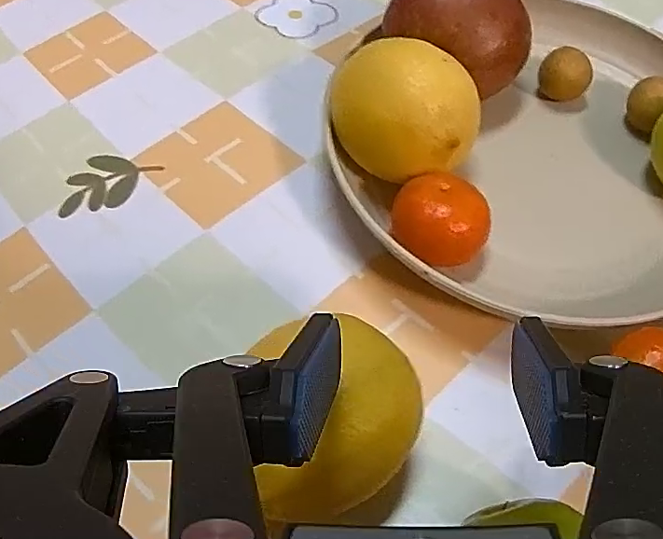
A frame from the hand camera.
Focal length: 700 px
Input: Tell me how far into the scene the spot at pixel (229, 344) sits, measured from the camera.
[A] 7.7 cm
[B] 24.7 cm
[C] 13.8 cm
Output: [B]
Input: is the camera less than 9.6 cm away from the lemon at (363, 423)
[A] Yes
[B] No
Output: [B]
Input: How far back from the lens is the plate at (624, 283)?
[A] 102.6 cm
[B] 51.3 cm
[C] 205.2 cm
[D] 25.7 cm
Output: [D]
Input: Compute the depth of the spot at pixel (58, 48) in camera coordinates.
[A] 63.6 cm
[B] 119.5 cm
[C] 33.8 cm
Output: [C]
Input: Find the depth of the spot at pixel (529, 337).
[A] 22.3 cm
[B] 8.5 cm
[C] 13.8 cm
Output: [C]
Input: Relative to the spot at pixel (75, 157), how far back does the spot at pixel (40, 16) sit?
[A] 12.4 cm
[B] 5.9 cm
Output: [B]
Input: How far is the spot at pixel (44, 175) from me, looking through this camera?
[A] 28.9 cm
[B] 56.6 cm
Output: [A]
